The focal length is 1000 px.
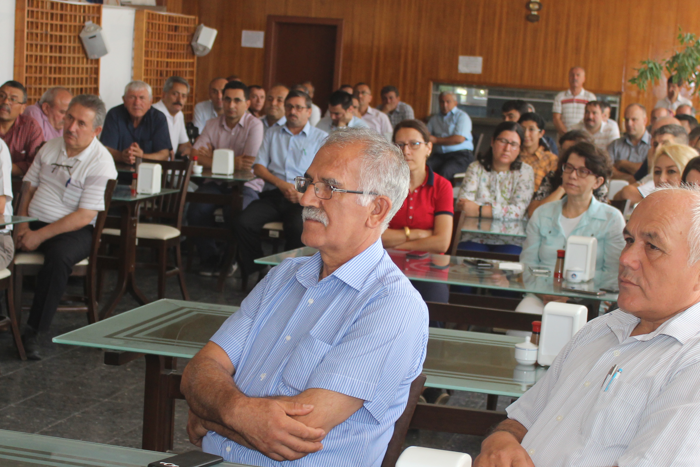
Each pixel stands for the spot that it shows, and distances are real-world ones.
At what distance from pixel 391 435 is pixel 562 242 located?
8.94ft

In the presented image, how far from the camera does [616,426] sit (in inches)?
71.4

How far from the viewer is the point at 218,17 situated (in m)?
13.7

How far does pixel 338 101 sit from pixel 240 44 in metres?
5.17

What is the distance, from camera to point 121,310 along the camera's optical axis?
6.27m

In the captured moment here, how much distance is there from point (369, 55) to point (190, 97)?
97.5 inches

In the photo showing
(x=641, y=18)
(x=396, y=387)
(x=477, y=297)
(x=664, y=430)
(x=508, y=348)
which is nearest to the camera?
(x=664, y=430)

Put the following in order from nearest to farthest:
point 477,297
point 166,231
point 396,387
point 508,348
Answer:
point 396,387 < point 508,348 < point 477,297 < point 166,231

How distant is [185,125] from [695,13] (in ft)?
22.3

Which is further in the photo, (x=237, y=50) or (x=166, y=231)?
(x=237, y=50)

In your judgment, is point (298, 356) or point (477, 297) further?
point (477, 297)

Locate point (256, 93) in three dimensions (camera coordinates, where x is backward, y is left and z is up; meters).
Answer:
(-9.71, 0.92, 1.36)

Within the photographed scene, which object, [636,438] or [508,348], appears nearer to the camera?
[636,438]

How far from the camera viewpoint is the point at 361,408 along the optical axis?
6.88 feet

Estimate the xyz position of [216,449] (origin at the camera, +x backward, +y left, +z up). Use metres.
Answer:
(-2.20, 0.30, -0.48)

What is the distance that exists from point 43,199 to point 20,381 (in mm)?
1258

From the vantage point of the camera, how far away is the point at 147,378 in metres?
2.84

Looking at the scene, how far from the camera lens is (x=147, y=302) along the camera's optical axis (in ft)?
17.2

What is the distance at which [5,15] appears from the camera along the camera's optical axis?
8002 mm

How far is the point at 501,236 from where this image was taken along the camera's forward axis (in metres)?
5.88

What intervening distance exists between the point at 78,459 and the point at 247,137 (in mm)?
6568

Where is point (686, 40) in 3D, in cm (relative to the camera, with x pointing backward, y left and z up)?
(-977, -323, 185)

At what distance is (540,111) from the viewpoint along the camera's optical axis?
13.2 m
